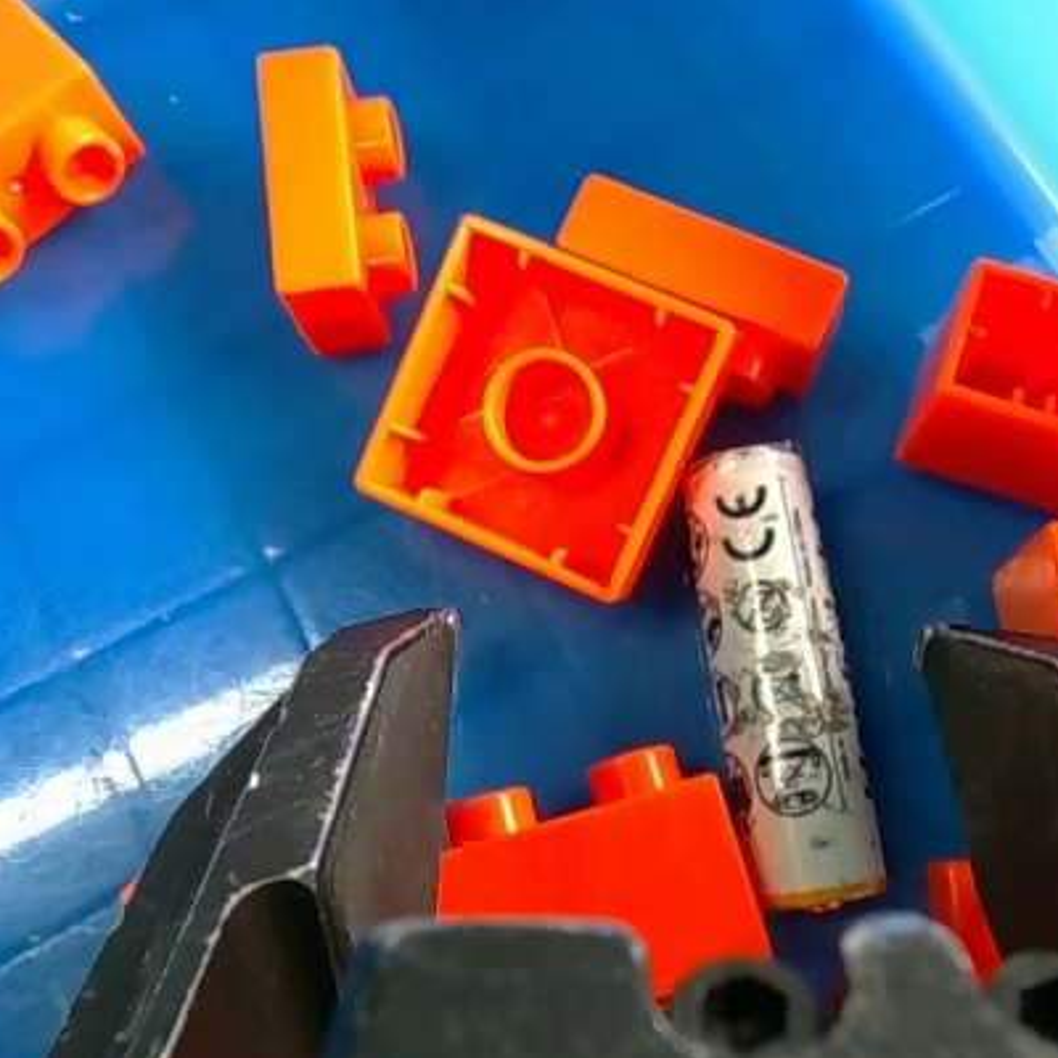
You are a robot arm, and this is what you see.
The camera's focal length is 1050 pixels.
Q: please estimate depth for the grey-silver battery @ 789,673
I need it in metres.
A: 0.122 metres
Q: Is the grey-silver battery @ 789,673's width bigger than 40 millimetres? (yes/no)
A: No
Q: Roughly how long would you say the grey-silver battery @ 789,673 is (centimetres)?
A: 5.5 centimetres
